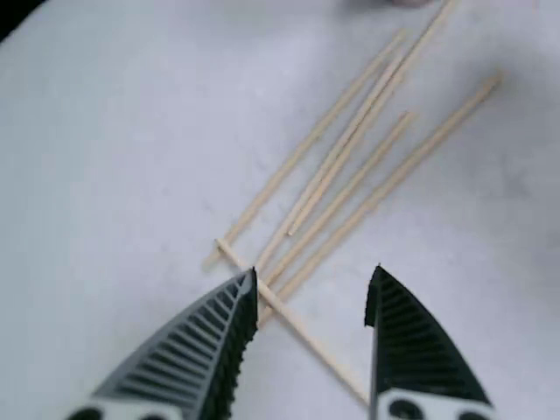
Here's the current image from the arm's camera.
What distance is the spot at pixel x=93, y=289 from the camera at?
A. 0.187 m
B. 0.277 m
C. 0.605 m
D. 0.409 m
B
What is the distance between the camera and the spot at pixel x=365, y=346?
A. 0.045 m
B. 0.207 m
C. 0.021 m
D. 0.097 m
B
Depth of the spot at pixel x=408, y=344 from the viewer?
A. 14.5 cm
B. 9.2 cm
B
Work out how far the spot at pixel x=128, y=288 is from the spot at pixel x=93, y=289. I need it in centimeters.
3.0 cm
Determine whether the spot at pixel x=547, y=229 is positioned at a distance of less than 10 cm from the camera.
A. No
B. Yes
A
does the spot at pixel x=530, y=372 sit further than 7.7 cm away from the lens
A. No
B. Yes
B
